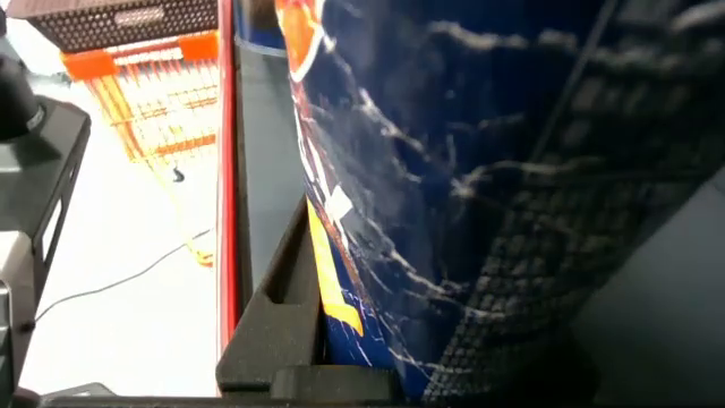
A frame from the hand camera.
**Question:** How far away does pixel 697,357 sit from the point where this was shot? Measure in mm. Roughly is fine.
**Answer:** Approx. 175 millimeters.

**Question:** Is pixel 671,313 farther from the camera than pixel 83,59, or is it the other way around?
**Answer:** Pixel 83,59.

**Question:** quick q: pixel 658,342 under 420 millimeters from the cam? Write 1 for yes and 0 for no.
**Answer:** 1

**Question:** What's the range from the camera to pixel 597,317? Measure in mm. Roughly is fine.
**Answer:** Approx. 188 millimeters.

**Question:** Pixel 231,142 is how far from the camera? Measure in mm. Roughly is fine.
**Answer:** Approx. 272 millimeters.

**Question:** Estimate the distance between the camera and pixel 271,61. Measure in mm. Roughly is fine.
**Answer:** Approx. 341 millimeters.

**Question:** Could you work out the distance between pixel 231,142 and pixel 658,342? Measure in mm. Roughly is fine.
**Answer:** Approx. 284 millimeters.

